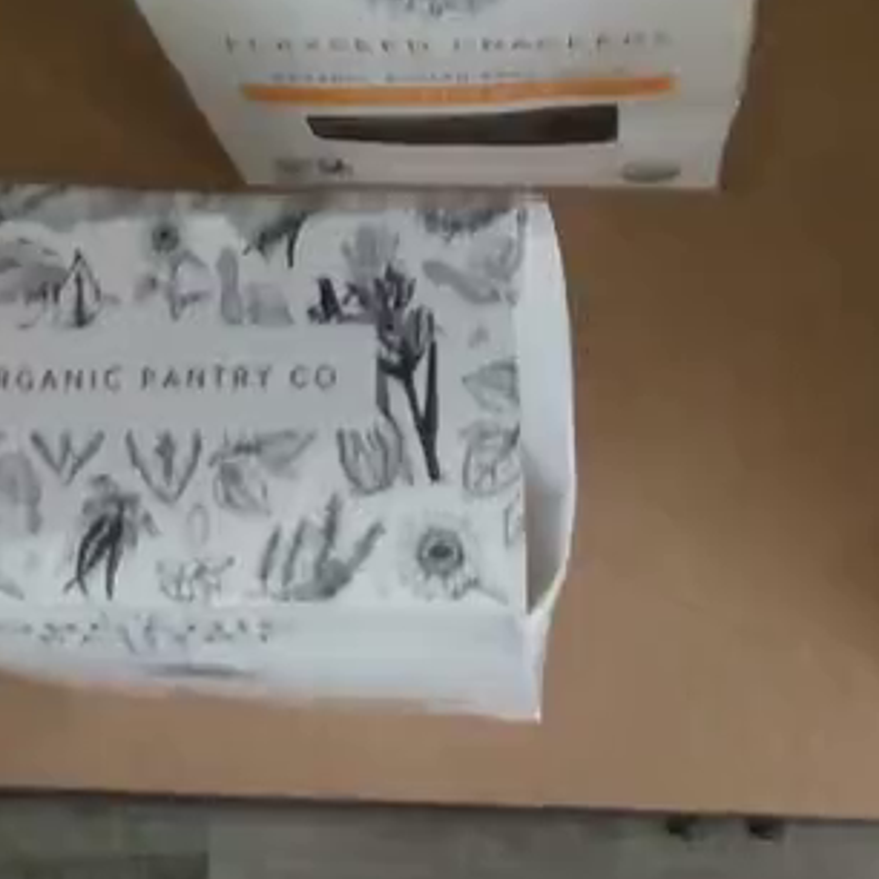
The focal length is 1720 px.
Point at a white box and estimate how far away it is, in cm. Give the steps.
Position in the image: (406, 53)
Edges: (170, 54), (748, 54)
Span in pixels = 748 - 170 = 578 px
Physical span ≈ 11.8 cm
Depth = focal length · physical span / span in pixels = 1720 · 11.8 / 578 = 35.1 cm
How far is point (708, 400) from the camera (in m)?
0.424
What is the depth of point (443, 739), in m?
0.421
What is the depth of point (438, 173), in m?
0.422
